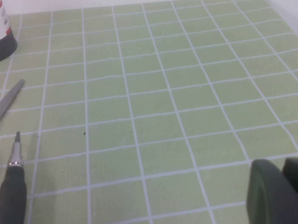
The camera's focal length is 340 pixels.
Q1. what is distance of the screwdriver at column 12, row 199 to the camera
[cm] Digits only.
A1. 29.3

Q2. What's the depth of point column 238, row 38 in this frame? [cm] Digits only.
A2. 48.4

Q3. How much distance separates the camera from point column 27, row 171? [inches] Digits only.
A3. 12.6

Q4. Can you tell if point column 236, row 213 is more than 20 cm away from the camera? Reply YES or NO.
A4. YES

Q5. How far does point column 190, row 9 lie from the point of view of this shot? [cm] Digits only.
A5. 55.9

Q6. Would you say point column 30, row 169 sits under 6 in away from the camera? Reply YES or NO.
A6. NO

